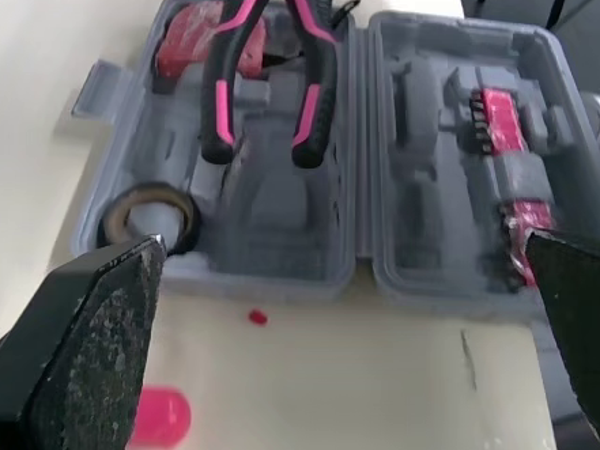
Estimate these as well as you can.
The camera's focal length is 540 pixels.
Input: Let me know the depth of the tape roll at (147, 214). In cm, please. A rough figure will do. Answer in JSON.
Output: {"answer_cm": 24}
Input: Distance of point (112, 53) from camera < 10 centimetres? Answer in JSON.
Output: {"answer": false}
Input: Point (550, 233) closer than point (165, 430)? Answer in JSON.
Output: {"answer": true}
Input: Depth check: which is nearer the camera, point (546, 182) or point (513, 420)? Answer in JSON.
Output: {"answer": "point (513, 420)"}
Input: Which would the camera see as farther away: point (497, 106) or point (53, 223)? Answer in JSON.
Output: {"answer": "point (497, 106)"}
